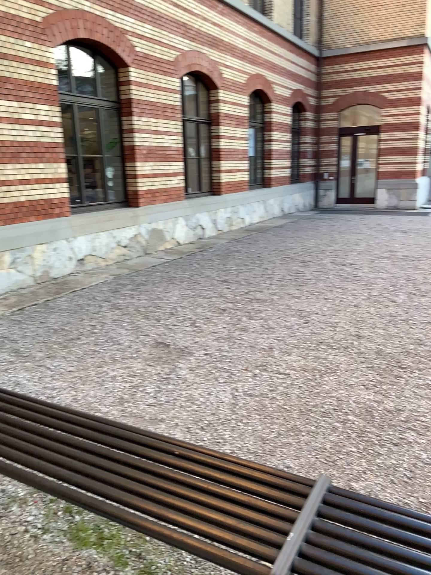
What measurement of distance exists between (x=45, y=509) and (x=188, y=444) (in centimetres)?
90

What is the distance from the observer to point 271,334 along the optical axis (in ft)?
15.3

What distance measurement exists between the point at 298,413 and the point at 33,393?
195 centimetres

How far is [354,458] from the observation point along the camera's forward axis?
2703mm

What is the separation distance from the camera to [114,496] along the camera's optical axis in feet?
5.58

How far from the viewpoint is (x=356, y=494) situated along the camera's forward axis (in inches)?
67.3

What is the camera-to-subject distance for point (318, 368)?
3896 mm

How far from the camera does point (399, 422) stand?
9.99ft

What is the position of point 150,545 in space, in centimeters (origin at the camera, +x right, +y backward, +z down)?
(-28, -210, 117)

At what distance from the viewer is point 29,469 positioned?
6.24ft

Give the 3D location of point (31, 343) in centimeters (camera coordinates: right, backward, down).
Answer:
(-175, -454, 60)

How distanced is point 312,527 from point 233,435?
1.43 meters

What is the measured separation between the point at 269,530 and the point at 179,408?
72.1 inches

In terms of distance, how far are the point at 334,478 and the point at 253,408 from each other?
86 cm

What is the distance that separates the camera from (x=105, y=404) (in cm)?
340

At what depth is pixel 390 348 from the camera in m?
4.22

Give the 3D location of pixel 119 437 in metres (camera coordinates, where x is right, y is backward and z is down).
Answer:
(-0.42, -2.12, 0.70)
